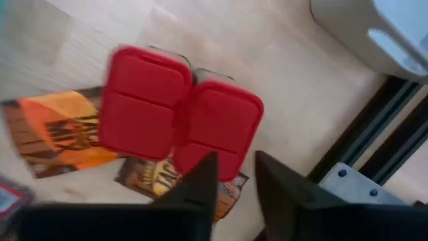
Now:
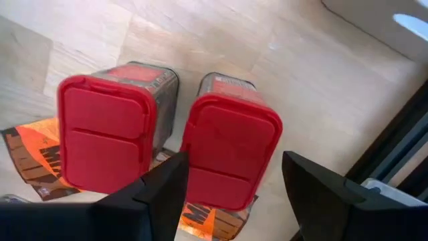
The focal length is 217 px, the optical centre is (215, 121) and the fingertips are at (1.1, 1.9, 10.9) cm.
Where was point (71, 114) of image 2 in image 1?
[121, 80]
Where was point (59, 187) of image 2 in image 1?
[58, 163]
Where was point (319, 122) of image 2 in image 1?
[300, 113]
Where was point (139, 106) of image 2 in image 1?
[181, 77]
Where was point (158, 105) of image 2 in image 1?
[192, 79]
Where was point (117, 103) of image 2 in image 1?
[163, 73]
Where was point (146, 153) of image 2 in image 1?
[179, 120]
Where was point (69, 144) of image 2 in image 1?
[110, 107]
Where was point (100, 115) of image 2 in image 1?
[146, 82]
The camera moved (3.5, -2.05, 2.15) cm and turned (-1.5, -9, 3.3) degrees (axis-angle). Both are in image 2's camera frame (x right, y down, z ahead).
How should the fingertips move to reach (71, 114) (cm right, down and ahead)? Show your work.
Same point in image 1: (121, 80)
Lens distortion: small
With the camera's turn undone = (121, 80) rotated by (1.5, 9, -3.3) degrees = (157, 81)
Shift in x = 157 − 71 = 86 px
Pixels from centre = 157 − 215 = -58 px
Depth = (focal length × move right − pixels from centre × move ahead) ÷ shift = (217 × 3.5 − (-58) × 2.15) ÷ 86 = (759.5 − (-124.7)) ÷ 86 = 884.2 ÷ 86 = 10.3 cm
Right of the camera = (x − centre x) × depth ÷ focal length = (71 − 215) × 10.3 ÷ 217 = -6.8 cm
Down from the camera = (y − centre y) × depth ÷ focal length = (114 − 121) × 10.3 ÷ 217 = -0.3 cm
From the fingertips = (right, down, depth) − fingertips = (-6.8, -0.3, 10.3) − (1.1, 1.9, 10.9) = (-7.9, -2.2, -0.6) cm
Between the fingers? no
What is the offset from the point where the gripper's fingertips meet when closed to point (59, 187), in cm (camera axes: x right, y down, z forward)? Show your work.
Same point in image 1: (58, 163)
Lens distortion: small
With the camera's turn undone = (58, 163) rotated by (1.5, 9, -3.3) degrees = (108, 161)
Shift in x = 108 − 59 = 49 px
Pixels from centre = 108 − 215 = -107 px
Depth = (focal length × move right − pixels from centre × move ahead) ÷ shift = (217 × 3.5 − (-107) × 2.15) ÷ 49 = (759.5 − (-230.05)) ÷ 49 = 989.55 ÷ 49 = 20.2 cm
Right of the camera ≈ -14.7 cm
Down from the camera ≈ 6.2 cm
From the fingertips = (right, down, depth) − fingertips = (-14.7, 6.2, 20.2) − (1.1, 1.9, 10.9) = (-15.8, 4.3, 9.3) cm
Between the fingers? no
